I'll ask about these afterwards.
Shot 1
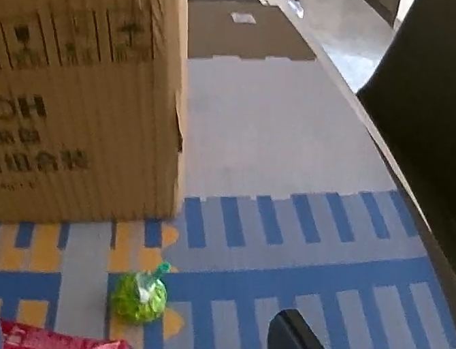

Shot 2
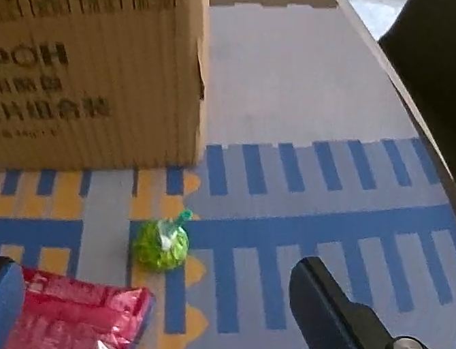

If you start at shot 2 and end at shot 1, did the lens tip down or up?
Up.
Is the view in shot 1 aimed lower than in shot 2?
No.
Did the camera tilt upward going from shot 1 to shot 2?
No.
